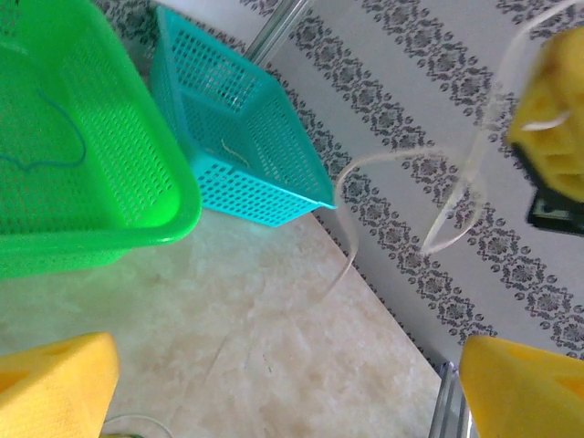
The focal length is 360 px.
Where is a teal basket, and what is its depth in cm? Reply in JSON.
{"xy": [252, 130], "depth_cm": 69.1}
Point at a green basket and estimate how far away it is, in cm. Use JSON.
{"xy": [98, 182], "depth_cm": 37.6}
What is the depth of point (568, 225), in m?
0.163
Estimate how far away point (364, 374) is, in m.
0.486
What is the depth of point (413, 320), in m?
0.703
